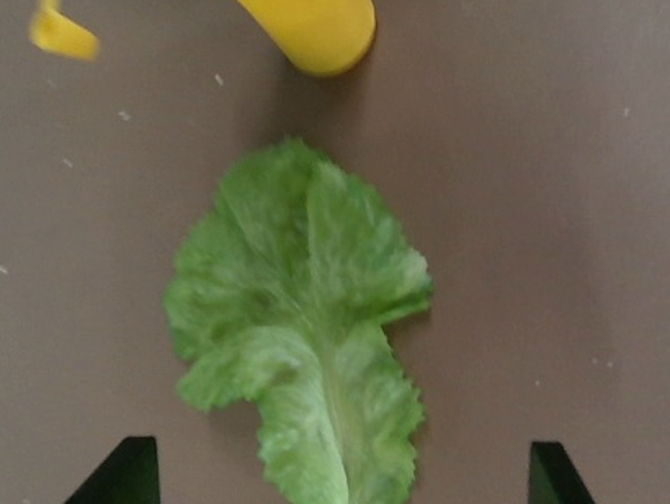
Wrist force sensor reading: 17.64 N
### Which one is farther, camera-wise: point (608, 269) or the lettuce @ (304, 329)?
the lettuce @ (304, 329)

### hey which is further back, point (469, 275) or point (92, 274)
point (92, 274)

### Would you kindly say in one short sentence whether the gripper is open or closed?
The gripper is open.

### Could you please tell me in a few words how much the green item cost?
Can't tell from the photo.

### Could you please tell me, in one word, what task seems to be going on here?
Grasping

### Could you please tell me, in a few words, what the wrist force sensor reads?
It reads 17.64 N.

